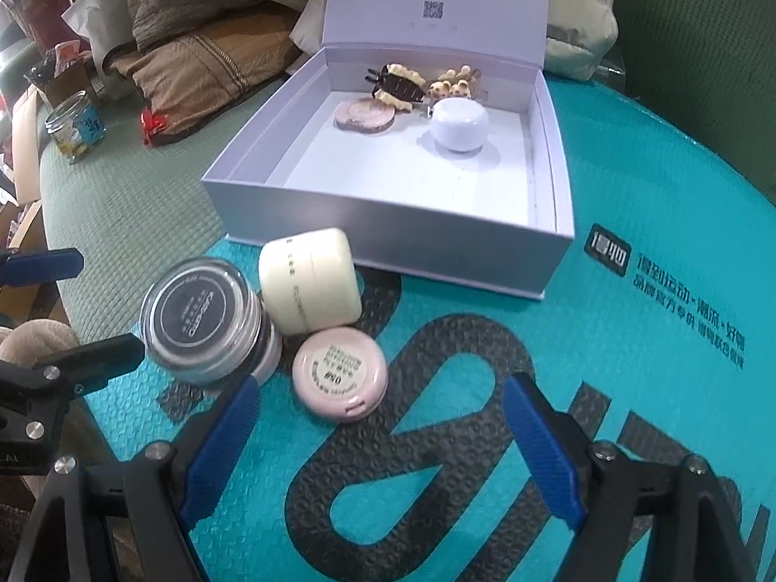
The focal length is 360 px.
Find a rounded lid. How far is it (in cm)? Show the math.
Position in the image: (339, 368)
Endpoints: (292, 377), (386, 372)
Size in pixels = sqrt((386 - 292)**2 + (377 - 372)**2) = 94 px
Physical size ~ 4.7 cm
Distance = focal length * physical size / size in pixels = 360 * 4.7 / 94 = 18.0 cm
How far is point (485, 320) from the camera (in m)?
0.203
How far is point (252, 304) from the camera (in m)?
0.162
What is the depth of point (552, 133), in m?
0.222
